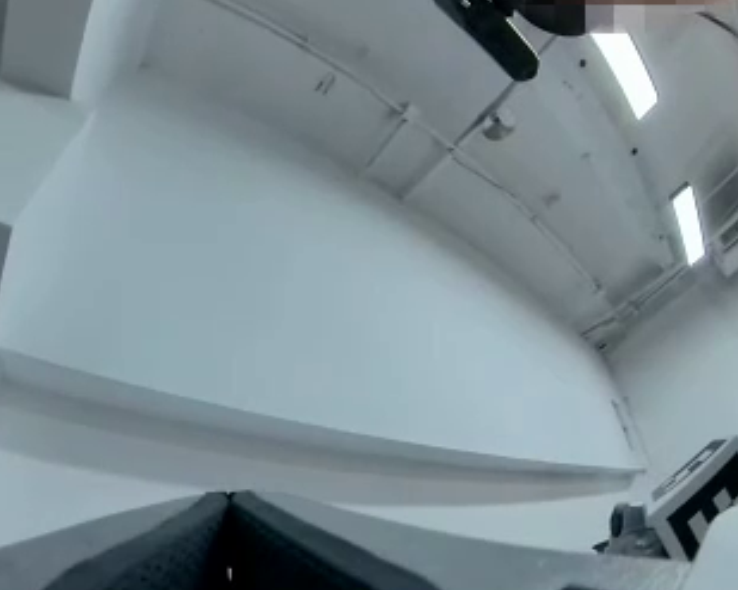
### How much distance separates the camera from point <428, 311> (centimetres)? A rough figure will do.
168 centimetres

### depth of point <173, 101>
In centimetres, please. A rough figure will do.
136 centimetres

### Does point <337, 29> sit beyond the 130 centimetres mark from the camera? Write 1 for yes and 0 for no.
1

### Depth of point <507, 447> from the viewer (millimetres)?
1505 millimetres

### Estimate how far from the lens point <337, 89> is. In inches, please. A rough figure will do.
72 inches

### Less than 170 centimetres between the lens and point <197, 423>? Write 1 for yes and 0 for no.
1

